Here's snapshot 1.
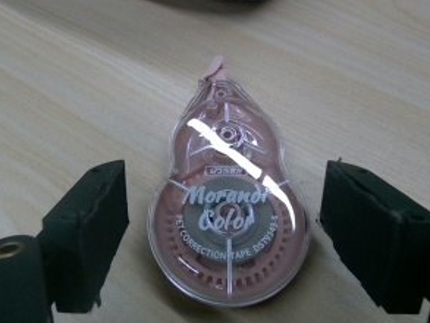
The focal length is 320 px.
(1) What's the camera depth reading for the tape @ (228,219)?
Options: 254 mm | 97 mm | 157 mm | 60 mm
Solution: 97 mm
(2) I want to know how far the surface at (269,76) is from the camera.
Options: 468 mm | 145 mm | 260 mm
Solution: 145 mm
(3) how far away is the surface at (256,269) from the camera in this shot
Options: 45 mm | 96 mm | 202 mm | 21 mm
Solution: 96 mm
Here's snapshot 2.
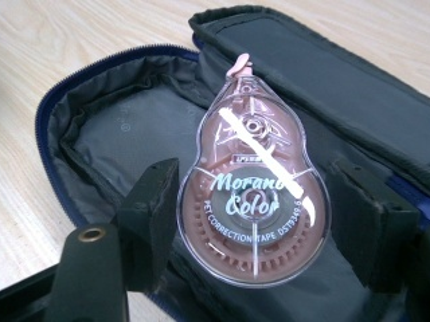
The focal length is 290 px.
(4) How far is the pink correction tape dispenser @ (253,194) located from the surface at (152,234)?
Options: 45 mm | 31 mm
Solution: 31 mm
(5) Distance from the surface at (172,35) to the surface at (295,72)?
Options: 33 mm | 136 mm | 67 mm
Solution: 136 mm
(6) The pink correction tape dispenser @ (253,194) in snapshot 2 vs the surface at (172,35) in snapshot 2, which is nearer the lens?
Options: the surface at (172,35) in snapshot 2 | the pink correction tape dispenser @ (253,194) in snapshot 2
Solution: the pink correction tape dispenser @ (253,194) in snapshot 2
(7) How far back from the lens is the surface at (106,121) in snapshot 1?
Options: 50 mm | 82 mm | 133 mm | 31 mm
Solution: 133 mm
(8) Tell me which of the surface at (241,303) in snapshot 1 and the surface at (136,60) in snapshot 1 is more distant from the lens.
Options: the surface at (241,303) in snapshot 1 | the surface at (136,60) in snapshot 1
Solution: the surface at (136,60) in snapshot 1
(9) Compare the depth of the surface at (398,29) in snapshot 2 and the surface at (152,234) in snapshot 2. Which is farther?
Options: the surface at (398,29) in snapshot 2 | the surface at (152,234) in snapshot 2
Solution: the surface at (398,29) in snapshot 2
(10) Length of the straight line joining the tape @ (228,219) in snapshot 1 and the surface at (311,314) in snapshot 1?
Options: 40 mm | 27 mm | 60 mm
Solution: 40 mm
